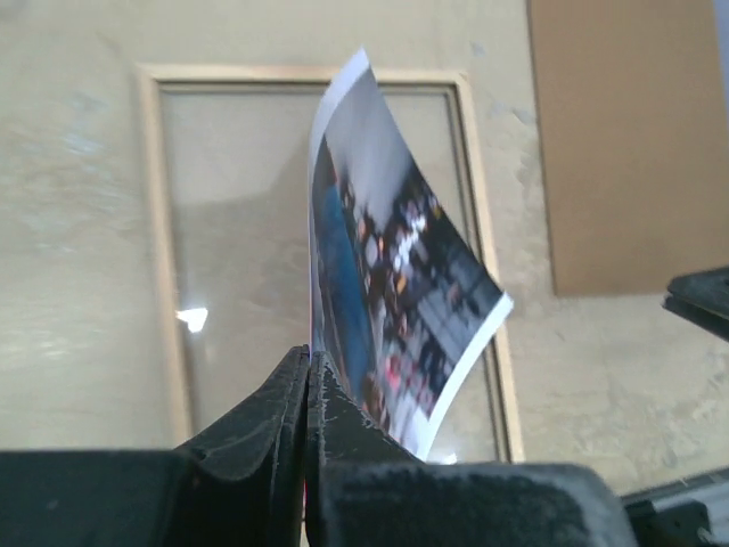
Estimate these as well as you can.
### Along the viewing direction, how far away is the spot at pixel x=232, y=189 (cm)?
Somewhere near 46.1cm.

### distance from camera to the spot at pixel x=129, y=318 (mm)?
It's about 418mm away.

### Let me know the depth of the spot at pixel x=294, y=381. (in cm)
It's 11.0cm away.

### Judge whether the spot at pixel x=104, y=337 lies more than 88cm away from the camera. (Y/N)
N

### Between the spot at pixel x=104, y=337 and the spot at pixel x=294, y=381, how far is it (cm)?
Just about 36.8cm.

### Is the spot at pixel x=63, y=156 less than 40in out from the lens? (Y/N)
Y

